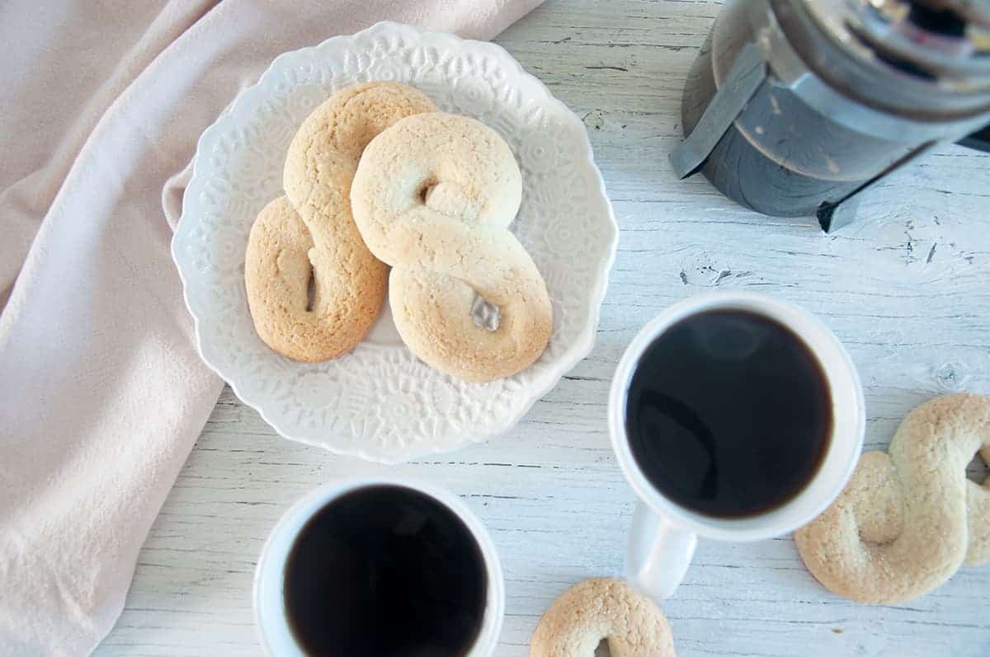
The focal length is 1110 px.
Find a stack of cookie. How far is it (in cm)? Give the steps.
Location: (402, 225)
Edge pixels: (286, 162), (548, 340)
Apparent size = sqrt((548 - 286)^2 + (340 - 162)^2) = 317 px
Physical size: about 12.1 cm
Distance = focal length * physical size / apparent size = 1110 * 12.1 / 317 = 42.4 cm
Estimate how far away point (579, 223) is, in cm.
44.0
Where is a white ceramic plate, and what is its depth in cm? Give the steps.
Location: (382, 367)
Edge pixels: (243, 399), (544, 90)
Apparent size = sqrt((544 - 243)^2 + (399 - 90)^2) = 431 px
Physical size: about 17.2 cm
Distance = focal length * physical size / apparent size = 1110 * 17.2 / 431 = 44.3 cm
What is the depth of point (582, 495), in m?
0.458
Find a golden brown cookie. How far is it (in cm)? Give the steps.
Location: (322, 231)
Edge pixels: (290, 357), (360, 84)
Apparent size = sqrt((360 - 290)^2 + (357 - 84)^2) = 282 px
Physical size: about 11.0 cm
Distance = focal length * physical size / apparent size = 1110 * 11.0 / 282 = 43.3 cm
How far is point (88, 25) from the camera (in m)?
0.484
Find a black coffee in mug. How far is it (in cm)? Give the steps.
Location: (728, 413)
Edge pixels: (667, 330), (790, 498)
Apparent size = sqrt((790 - 667)^2 + (498 - 330)^2) = 208 px
Physical size: about 7.4 cm
Distance = focal length * physical size / apparent size = 1110 * 7.4 / 208 = 39.5 cm
